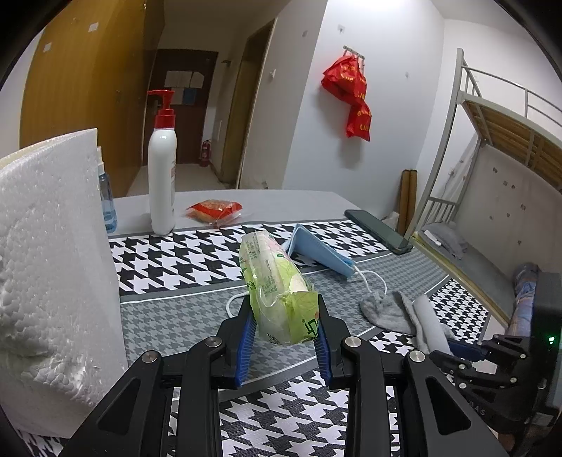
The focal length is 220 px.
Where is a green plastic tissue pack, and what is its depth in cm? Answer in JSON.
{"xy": [270, 274], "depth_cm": 11.1}
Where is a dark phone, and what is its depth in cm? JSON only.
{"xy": [377, 230], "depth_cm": 42.3}
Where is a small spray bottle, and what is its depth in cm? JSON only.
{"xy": [106, 200], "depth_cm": 23.7}
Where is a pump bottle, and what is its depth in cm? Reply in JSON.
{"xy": [161, 176], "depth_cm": 23.2}
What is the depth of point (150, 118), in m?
2.575
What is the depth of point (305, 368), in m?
0.163
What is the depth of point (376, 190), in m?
1.855
